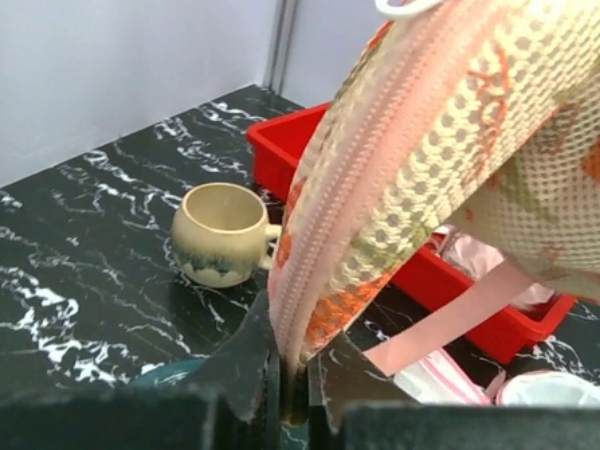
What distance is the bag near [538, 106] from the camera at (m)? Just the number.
0.094
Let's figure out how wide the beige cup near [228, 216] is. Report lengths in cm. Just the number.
9.4
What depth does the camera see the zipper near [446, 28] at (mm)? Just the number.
86
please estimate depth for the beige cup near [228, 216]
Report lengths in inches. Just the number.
22.7
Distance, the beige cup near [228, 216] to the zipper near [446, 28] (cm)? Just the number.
50.2
